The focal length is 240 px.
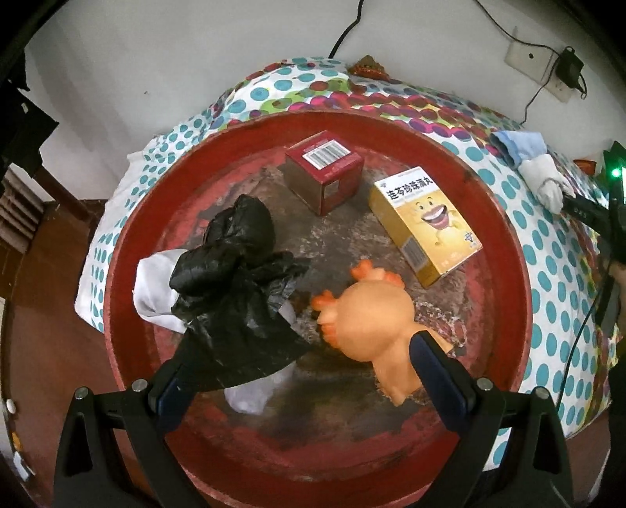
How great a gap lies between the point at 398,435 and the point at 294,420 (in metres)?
0.074

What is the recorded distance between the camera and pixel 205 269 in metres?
0.103

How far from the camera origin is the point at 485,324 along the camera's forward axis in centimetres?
15.5

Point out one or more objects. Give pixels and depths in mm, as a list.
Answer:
- crumpled black plastic bag (239, 289): 113 mm
- round red tray (505, 219): 148 mm

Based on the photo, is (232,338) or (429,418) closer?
(232,338)

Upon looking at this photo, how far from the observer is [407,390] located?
0.108 metres

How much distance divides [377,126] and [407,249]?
0.127 meters

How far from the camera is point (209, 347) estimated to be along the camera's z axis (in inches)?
3.68

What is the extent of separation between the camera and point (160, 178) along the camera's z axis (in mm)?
174

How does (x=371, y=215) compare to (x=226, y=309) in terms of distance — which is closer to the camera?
(x=226, y=309)

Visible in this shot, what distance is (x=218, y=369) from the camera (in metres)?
0.090

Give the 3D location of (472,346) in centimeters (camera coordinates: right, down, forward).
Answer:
(12.5, 6.3, 15.0)

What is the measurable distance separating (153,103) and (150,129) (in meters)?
0.106

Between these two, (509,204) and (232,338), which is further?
(509,204)

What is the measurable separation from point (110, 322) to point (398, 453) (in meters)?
0.223

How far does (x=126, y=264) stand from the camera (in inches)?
5.97

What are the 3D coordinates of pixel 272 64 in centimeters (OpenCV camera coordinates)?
(-6.2, -32.0, 28.0)

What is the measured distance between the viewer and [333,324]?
0.129 meters
